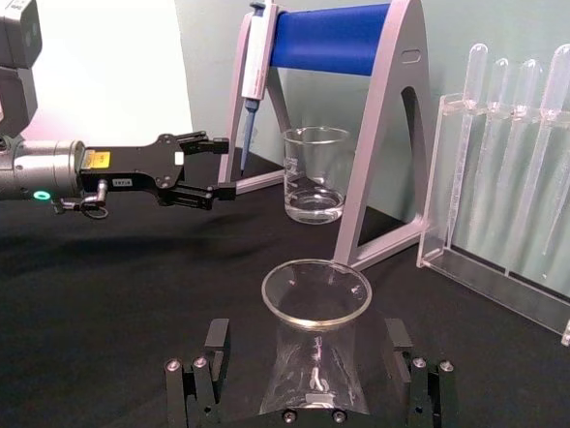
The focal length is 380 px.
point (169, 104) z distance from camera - 1030 mm
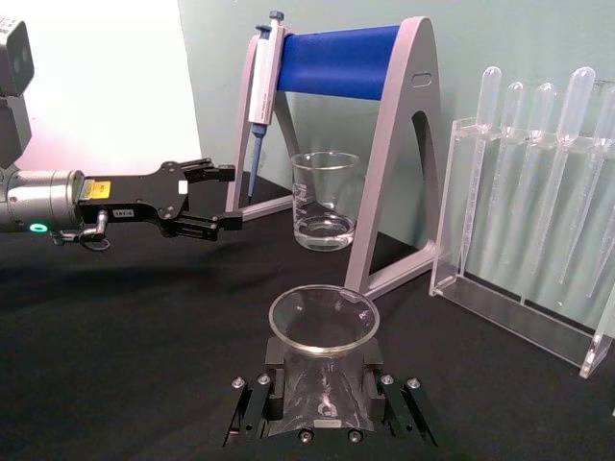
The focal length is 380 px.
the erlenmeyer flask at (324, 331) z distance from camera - 164 mm
